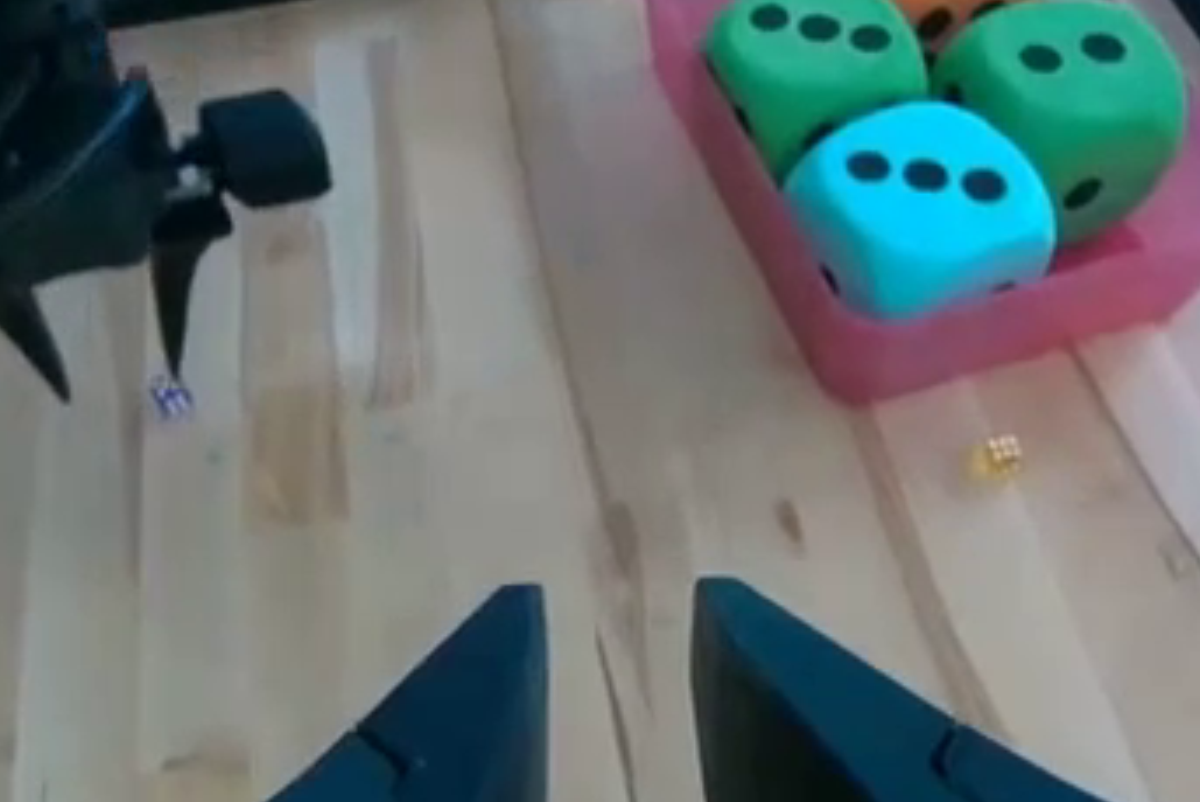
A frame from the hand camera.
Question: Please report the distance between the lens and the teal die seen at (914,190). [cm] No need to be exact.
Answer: Roughly 43 cm

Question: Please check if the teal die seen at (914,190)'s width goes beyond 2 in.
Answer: Yes

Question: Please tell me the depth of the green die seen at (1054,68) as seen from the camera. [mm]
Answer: Roughly 464 mm

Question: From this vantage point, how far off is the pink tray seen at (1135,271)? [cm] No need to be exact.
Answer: Roughly 44 cm

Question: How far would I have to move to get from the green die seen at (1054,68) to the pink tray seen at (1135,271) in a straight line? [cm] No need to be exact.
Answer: Roughly 9 cm

